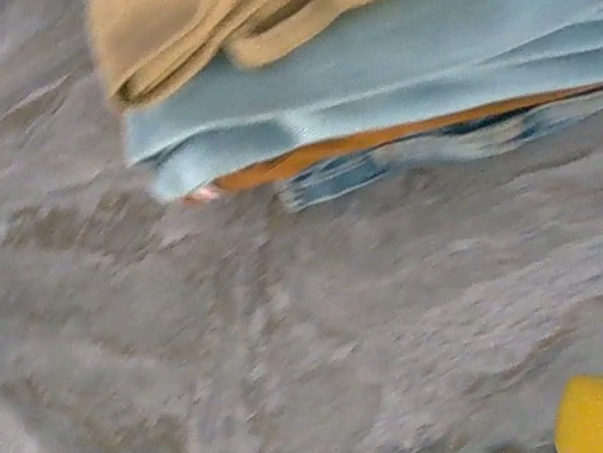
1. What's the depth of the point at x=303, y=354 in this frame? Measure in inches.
I'd say 11.4in.
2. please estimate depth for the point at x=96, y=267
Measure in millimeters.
Close to 343mm.
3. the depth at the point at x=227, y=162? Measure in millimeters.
I'd estimate 209mm.
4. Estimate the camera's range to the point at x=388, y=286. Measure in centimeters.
Depth: 28.1cm.
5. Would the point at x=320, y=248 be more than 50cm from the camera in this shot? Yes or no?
no
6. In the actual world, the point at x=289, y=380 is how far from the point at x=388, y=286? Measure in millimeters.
They're about 64mm apart.
